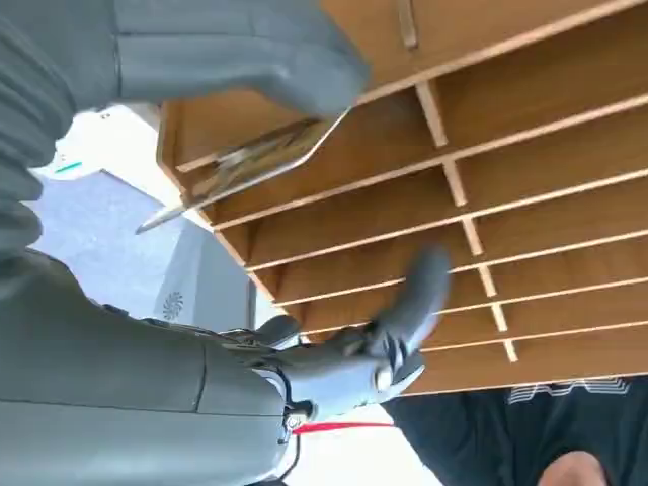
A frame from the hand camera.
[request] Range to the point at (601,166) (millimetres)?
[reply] 142
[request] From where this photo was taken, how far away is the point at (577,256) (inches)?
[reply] 7.1
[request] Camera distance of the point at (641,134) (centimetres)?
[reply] 14.0
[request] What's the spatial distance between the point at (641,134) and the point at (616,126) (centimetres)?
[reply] 0.8
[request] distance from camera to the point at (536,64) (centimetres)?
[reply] 14.3
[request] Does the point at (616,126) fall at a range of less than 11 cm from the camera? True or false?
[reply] false
